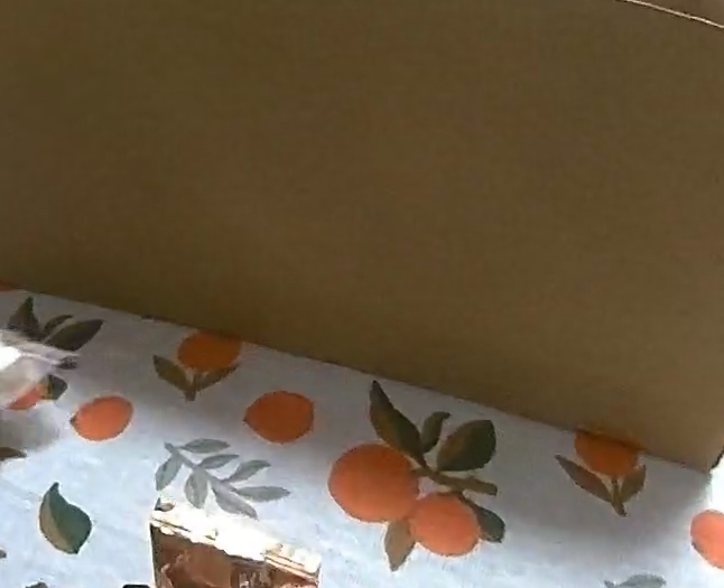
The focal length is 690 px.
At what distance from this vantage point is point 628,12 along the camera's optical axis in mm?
129

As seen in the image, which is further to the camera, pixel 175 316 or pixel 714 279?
pixel 175 316

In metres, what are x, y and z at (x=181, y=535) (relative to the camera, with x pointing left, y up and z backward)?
(0.030, -0.040, -0.107)

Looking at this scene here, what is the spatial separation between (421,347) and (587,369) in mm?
48

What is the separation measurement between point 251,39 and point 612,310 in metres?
0.111

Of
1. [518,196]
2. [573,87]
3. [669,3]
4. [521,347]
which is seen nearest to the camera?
[573,87]

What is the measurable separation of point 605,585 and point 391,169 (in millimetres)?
115

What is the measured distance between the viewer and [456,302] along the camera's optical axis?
0.614ft

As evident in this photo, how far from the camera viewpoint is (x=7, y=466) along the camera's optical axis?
0.170 metres

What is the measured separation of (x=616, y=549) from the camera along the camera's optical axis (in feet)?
0.537

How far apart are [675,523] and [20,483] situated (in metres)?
0.182

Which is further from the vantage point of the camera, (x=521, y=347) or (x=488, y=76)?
(x=521, y=347)

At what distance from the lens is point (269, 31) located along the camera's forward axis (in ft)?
0.517

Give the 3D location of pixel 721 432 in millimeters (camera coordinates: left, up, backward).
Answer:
(-105, -34, -177)

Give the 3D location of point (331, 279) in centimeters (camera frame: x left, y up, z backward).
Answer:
(0.9, 0.4, -19.7)

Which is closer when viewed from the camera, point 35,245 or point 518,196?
point 518,196

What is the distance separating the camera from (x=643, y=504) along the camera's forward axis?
6.95 inches

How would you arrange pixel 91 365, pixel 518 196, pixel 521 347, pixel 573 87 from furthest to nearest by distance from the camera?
pixel 91 365, pixel 521 347, pixel 518 196, pixel 573 87

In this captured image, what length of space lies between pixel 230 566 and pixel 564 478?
0.362ft

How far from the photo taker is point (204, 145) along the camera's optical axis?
18.3cm

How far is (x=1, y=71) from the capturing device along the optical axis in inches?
7.34

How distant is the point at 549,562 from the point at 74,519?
122mm

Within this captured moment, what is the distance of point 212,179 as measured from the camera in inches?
7.46
